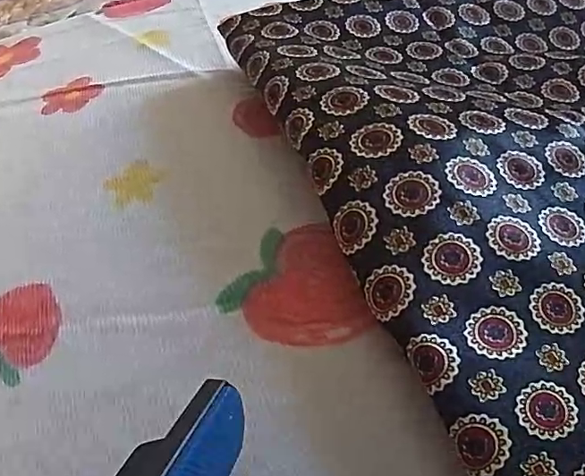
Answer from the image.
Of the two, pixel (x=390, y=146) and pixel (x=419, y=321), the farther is pixel (x=390, y=146).
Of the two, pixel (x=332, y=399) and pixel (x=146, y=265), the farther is pixel (x=146, y=265).
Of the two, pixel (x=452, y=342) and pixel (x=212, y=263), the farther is pixel (x=212, y=263).
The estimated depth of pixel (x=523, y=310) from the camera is 13.2 cm.
